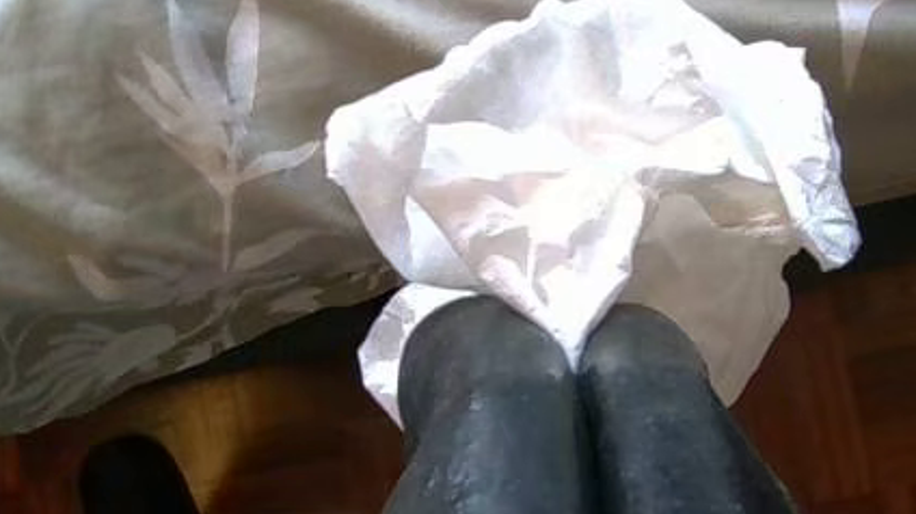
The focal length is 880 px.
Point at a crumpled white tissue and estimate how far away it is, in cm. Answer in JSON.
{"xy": [590, 165], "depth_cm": 10.5}
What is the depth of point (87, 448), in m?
0.682
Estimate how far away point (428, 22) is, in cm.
24.9
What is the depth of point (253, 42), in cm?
25.2
